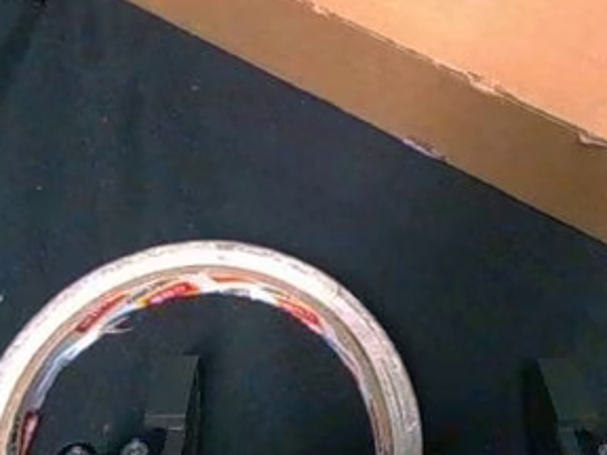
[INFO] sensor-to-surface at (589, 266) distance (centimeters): 20.2
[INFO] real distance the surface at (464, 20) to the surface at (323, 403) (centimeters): 11.6
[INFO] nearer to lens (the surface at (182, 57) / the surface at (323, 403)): surface at (323, 403)
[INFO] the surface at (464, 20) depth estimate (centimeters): 23.4
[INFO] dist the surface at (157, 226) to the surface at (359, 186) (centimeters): 5.1
